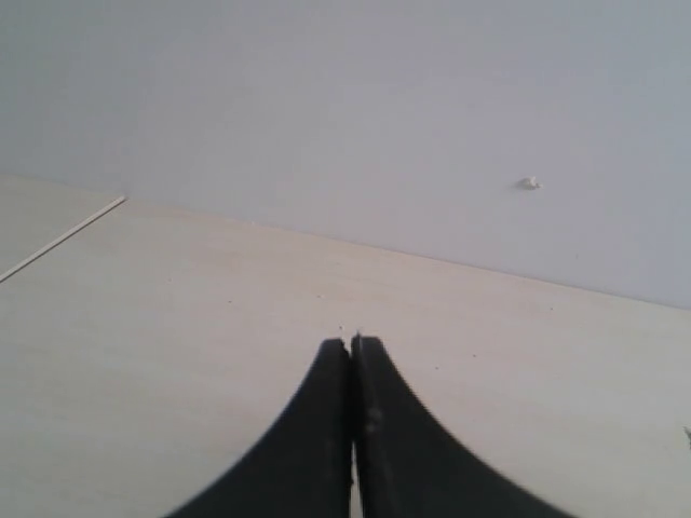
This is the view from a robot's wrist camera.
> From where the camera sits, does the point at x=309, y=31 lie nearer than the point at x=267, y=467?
No
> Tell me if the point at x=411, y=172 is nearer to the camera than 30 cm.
No
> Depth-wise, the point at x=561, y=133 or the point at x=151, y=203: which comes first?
point at x=561, y=133
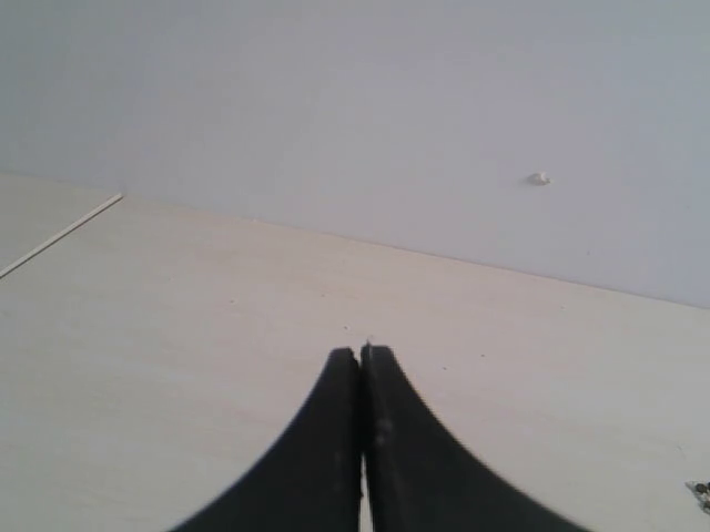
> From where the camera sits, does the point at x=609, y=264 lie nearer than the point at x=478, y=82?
No
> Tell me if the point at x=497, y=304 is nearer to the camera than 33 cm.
No
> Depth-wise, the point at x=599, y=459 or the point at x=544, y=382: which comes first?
point at x=599, y=459
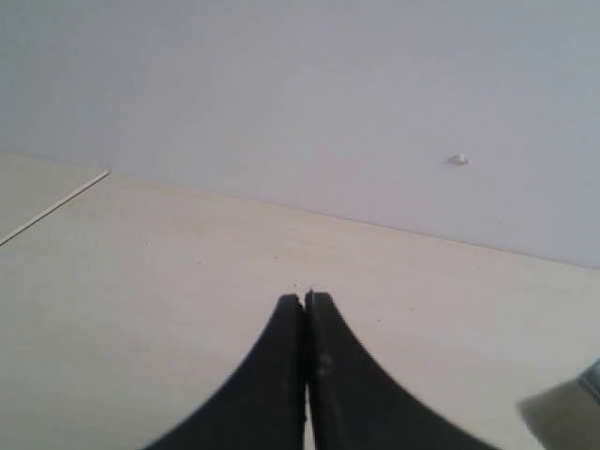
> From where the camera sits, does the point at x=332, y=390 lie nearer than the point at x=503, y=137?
Yes
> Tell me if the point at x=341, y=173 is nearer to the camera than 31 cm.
No
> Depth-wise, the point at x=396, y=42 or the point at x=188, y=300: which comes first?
point at x=188, y=300
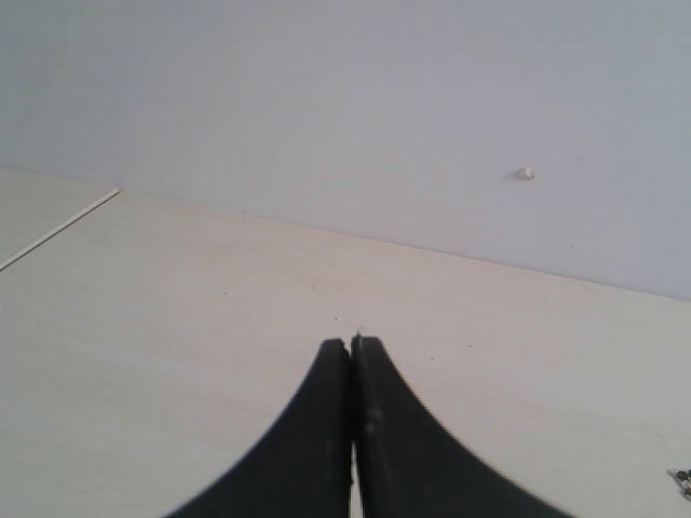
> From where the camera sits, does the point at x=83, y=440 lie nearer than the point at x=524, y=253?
Yes
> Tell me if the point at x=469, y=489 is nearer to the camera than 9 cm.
Yes
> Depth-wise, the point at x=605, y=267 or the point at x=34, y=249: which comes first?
point at x=34, y=249
